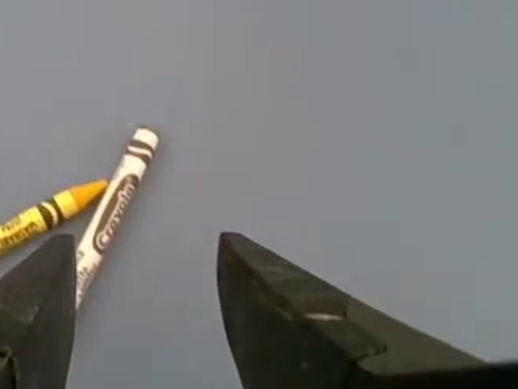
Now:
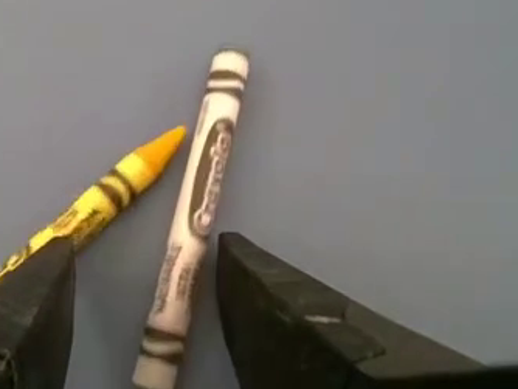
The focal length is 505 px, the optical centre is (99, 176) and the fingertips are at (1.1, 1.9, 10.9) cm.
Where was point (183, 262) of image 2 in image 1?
[82, 265]
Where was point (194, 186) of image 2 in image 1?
[102, 216]
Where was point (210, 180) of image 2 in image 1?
[113, 213]
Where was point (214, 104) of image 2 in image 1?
[128, 163]
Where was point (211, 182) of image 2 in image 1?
[114, 214]
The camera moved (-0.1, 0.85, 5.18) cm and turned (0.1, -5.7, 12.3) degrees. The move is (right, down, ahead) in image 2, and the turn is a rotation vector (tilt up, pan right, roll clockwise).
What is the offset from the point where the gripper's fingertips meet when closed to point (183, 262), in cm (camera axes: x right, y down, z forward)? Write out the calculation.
Match in image 1: (82, 265)
Lens distortion: small
Without the rotation = (82, 265) rotated by (-0.1, 5.7, -12.3) degrees = (151, 262)
Shift in x = 151 - 183 = -32 px
Pixels from centre = 151 - 99 = 52 px
Depth = (focal length * move right - pixels from centre * move ahead) / shift = (505 * (-0.1) - 52 * 5.18) / (-32) = (-50.5 - 269.36) / (-32) = -319.86 / (-32) = 10.0 cm
Right of the camera = (x - centre x) * depth / focal length = (183 - 99) * 10.0 / 505 = 1.7 cm
Down from the camera = (y - centre y) * depth / focal length = (262 - 176) * 10.0 / 505 = 1.7 cm
Offset = (right, down, depth) - fingertips = (1.7, 1.7, 10.0) - (1.1, 1.9, 10.9) = (0.6, -0.2, -0.9) cm
If I closed now, would that point be between the fingertips? yes
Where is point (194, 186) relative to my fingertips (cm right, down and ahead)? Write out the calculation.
Match in image 1: (102, 216)
Lens distortion: small
Without the rotation = (102, 216) rotated by (-0.1, 5.7, -12.3) degrees = (161, 210)
Shift in x = 161 - 194 = -33 px
Pixels from centre = 161 - 99 = 62 px
Depth = (focal length * move right - pixels from centre * move ahead) / shift = (505 * (-0.1) - 62 * 5.18) / (-33) = (-50.5 - 321.16) / (-33) = -371.66 / (-33) = 11.3 cm
Right of the camera = (x - centre x) * depth / focal length = (194 - 99) * 11.3 / 505 = 2.1 cm
Down from the camera = (y - centre y) * depth / focal length = (186 - 176) * 11.3 / 505 = 0.2 cm
Offset = (right, down, depth) - fingertips = (2.1, 0.2, 11.3) - (1.1, 1.9, 10.9) = (1.0, -1.7, 0.4) cm
If I closed now, would that point be between the fingertips? maybe
